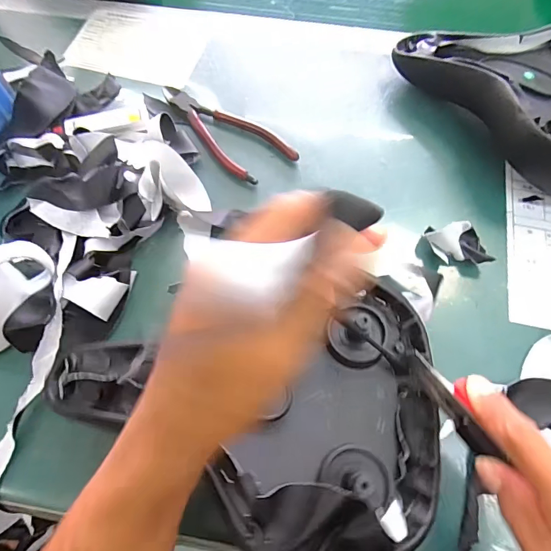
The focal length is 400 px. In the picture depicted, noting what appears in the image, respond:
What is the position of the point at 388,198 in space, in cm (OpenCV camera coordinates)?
(10.7, -7.2, 37.5)

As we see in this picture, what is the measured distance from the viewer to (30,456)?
0.285m

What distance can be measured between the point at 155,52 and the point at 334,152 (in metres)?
0.250

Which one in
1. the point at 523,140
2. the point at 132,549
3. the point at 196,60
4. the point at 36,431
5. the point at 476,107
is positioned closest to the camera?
the point at 132,549

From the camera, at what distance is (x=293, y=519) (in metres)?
0.211

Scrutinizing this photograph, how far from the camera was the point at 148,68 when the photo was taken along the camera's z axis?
44.8 cm

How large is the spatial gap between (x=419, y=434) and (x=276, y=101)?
35.2 cm

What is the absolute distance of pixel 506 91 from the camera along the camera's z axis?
0.345 m

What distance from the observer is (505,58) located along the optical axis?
0.388 m

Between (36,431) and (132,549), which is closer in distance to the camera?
(132,549)

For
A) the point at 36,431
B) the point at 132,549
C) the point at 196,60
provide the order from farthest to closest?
the point at 196,60 → the point at 36,431 → the point at 132,549

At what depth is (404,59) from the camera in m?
0.414

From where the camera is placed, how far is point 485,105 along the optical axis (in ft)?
1.231

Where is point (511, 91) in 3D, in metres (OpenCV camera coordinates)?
(0.205, -0.160, 0.344)

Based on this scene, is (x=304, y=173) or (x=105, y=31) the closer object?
(x=304, y=173)

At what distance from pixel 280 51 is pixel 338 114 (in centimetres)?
11.4

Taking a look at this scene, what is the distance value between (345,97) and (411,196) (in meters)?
0.146

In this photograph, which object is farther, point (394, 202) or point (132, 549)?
point (394, 202)

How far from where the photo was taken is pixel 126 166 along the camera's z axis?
36.9cm

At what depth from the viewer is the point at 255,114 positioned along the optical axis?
0.421 meters

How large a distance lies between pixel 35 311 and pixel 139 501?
0.193 metres

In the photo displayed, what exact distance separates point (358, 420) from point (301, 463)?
0.153 feet

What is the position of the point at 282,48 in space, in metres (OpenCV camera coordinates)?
(0.008, -0.263, 0.461)
